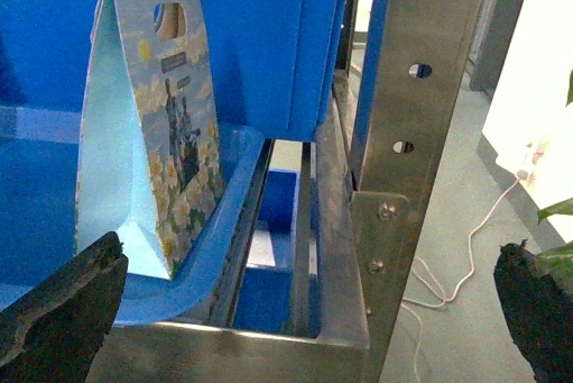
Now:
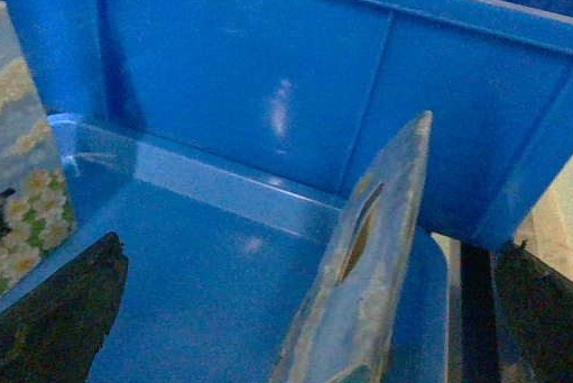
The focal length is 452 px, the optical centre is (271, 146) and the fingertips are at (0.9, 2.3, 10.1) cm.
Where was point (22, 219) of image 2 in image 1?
out of view
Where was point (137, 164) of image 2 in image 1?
[16, 127]
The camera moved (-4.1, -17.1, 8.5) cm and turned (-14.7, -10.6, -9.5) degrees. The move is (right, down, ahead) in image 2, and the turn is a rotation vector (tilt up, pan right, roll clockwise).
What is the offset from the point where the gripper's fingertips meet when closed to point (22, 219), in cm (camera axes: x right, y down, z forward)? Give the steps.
In image 1: out of view, so can't triangulate
Depth ≈ 25.4 cm
Right of the camera = (x - centre x) × depth / focal length = (22 - 271) × 25.4 / 452 = -14.0 cm
Down from the camera = (y - centre y) × depth / focal length = (219 - 146) × 25.4 / 452 = 4.1 cm
Offset = (right, down, depth) - fingertips = (-14.0, 4.1, 25.4) - (0.9, 2.3, 10.1) = (-14.9, 1.8, 15.3) cm
Between the fingers? no
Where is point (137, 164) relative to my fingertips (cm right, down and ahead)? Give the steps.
In image 1: (16, 127)
Lens distortion: small
Without the rotation = (16, 127) rotated by (14.7, 10.6, 9.5) degrees = (122, -21)
Parallax in y = -21 - 164 = -185 px
Pixels from centre = -21 - 146 = -167 px
Depth = (focal length × move down - pixels from centre × move ahead) / parallax = (452 × (-17.1) - (-167) × 8.5) / (-185) = (-7729.2 - (-1419.5)) / (-185) = -6309.7 / (-185) = 34.1 cm
Right of the camera = (x - centre x) × depth / focal length = (137 - 271) × 34.1 / 452 = -10.1 cm
Down from the camera = (y - centre y) × depth / focal length = (164 - 146) × 34.1 / 452 = 1.4 cm
Offset = (right, down, depth) - fingertips = (-10.1, 1.4, 34.1) - (0.9, 2.3, 10.1) = (-11.0, -0.9, 24.0) cm
Between the fingers? no
